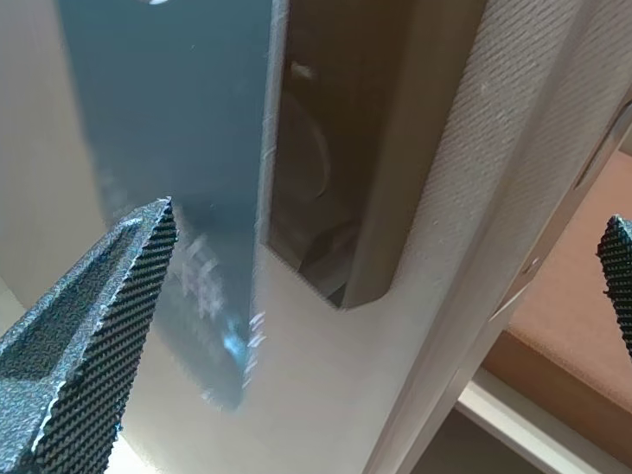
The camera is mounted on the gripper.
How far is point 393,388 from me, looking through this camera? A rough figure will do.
23 cm.
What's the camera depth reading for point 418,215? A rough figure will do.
17 cm.
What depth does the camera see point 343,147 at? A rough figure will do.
15 cm.
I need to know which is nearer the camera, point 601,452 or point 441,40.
Point 441,40.
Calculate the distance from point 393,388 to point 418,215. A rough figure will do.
9 cm.
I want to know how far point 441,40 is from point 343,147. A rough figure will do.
4 cm.
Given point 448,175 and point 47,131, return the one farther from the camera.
Point 47,131.
